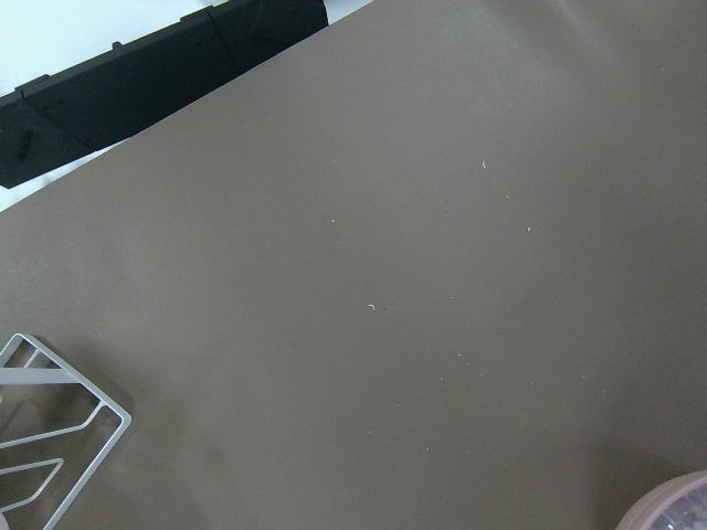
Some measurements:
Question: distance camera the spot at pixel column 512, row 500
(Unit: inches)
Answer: Maybe 16.1 inches.

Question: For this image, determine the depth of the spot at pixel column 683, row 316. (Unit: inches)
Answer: I'd say 16.9 inches.

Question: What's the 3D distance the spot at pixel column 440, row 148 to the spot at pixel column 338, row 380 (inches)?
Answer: roughly 9.0 inches

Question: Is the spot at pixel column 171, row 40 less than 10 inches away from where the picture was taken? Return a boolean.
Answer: false

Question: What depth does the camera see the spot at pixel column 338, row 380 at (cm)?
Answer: The depth is 43.9 centimeters.

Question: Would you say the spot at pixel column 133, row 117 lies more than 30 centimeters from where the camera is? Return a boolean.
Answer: true

